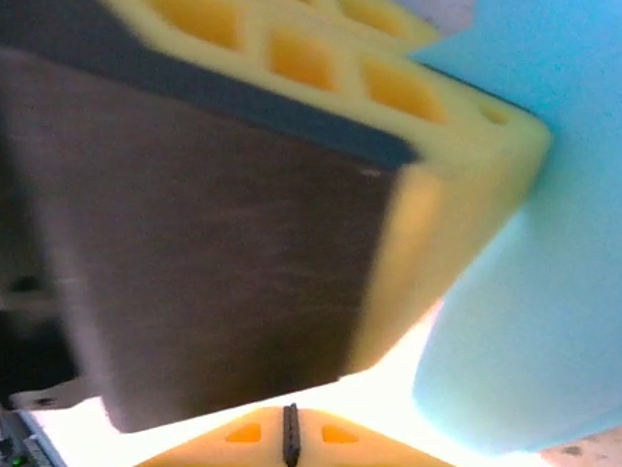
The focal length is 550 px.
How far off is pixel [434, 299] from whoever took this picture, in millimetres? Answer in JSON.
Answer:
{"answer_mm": 69}
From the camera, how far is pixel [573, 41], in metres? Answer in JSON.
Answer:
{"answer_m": 0.073}
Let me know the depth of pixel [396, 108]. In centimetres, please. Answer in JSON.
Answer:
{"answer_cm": 6.7}
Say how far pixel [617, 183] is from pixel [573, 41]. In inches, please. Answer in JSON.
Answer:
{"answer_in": 0.8}
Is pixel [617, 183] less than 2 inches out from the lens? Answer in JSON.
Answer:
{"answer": false}
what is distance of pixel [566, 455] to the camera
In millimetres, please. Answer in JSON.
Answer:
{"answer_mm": 88}
